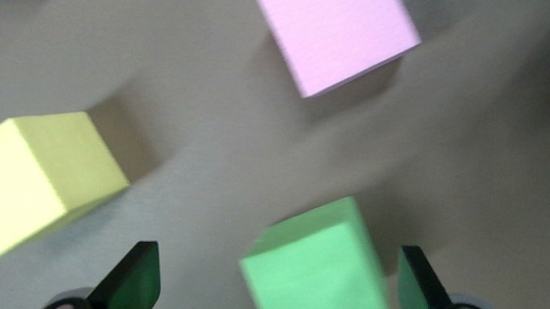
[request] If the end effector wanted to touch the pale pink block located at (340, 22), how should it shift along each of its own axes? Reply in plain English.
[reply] Move the gripper 2.7 cm right, 10.2 cm up and 4.1 cm forward.
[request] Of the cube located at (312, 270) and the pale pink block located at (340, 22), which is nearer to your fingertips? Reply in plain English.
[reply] The cube is nearest.
